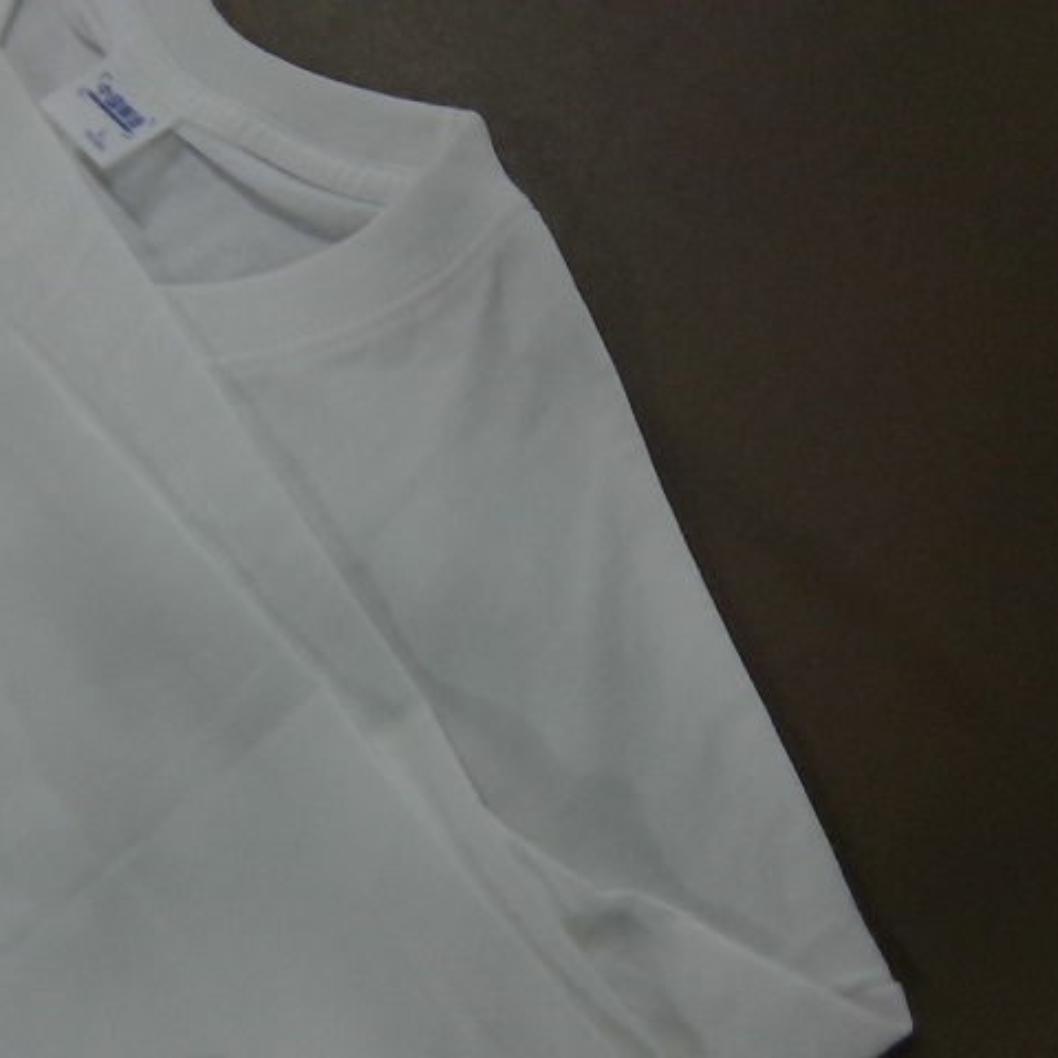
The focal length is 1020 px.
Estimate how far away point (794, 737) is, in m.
0.20
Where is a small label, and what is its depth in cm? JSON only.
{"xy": [109, 111], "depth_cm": 26.5}
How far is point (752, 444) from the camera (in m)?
0.21
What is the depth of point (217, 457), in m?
0.24
